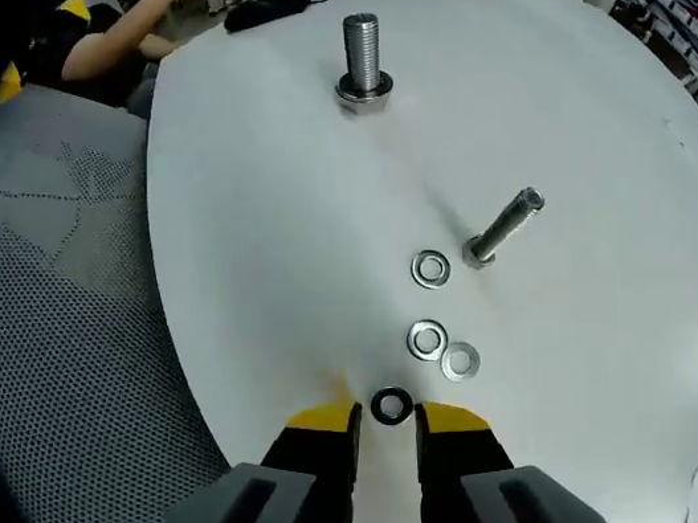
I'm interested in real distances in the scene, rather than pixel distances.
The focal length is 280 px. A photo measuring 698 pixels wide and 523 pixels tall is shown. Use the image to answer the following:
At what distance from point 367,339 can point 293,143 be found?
0.424ft

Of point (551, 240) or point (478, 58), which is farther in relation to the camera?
point (478, 58)

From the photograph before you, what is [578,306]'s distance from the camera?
11.9 cm

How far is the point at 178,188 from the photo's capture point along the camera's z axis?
173 millimetres

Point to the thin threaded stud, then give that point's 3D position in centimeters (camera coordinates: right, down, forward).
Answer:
(503, 227), at (5.9, -1.4, 9.6)

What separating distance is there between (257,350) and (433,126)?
170mm

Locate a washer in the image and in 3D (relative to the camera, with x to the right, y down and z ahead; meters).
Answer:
(391, 407), at (0.019, 0.069, 0.119)

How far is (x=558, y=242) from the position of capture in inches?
5.13

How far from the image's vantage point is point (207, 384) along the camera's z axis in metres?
0.132

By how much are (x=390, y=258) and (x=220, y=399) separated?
121 millimetres

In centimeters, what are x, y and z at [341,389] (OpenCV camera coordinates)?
(-0.5, 6.2, 12.5)

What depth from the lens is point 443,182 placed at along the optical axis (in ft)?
0.487

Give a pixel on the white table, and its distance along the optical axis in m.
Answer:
(596, 138), 0.148 m

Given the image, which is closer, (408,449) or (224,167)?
(408,449)

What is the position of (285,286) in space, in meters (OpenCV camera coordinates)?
(-0.033, 0.013, 0.142)

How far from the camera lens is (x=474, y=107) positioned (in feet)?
0.536

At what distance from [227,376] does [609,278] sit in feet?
0.785

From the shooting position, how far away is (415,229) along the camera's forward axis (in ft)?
0.467

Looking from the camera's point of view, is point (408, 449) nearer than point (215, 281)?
Yes

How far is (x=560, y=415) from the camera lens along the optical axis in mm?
104
